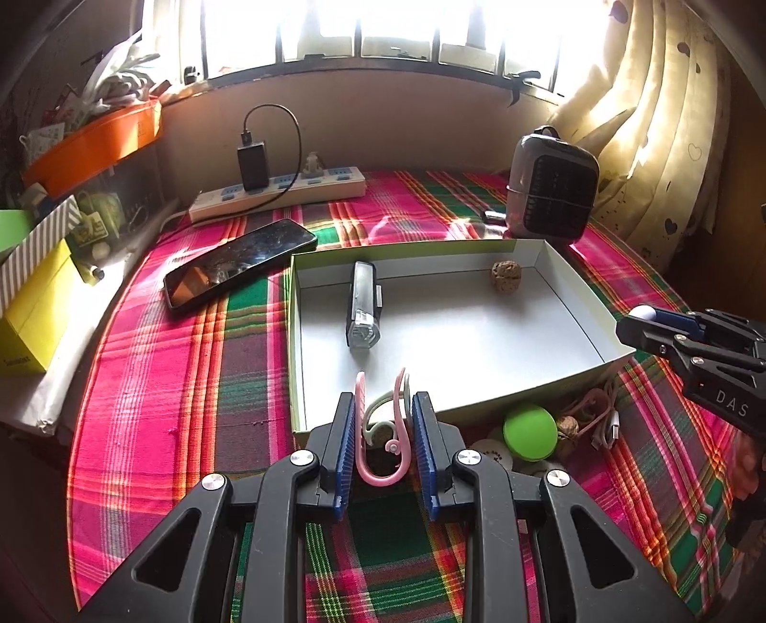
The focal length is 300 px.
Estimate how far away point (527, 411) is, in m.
0.139
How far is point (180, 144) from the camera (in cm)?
37.0
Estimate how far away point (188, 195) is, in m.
0.443
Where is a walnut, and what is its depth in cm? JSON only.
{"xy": [506, 273], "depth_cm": 22.8}
